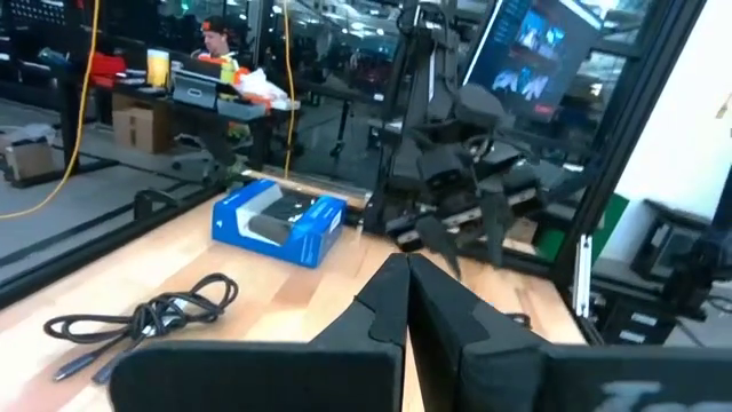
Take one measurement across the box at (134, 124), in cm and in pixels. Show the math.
Actual span ≈ 49.8 cm
Opposite edges: (112, 120), (169, 131)
Span in the image = √((169 - 112)² + (131 - 120)²) = 58 px
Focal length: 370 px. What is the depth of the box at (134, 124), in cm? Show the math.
Depth = focal length × actual span / span in the image = 370 × 49.8 / 58 = 317.7 cm
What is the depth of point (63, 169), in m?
2.611
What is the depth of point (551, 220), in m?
1.020
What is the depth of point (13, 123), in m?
2.976
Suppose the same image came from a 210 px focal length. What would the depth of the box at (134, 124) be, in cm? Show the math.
Depth = focal length × actual span / span in the image = 210 × 49.8 / 58 = 180.3 cm
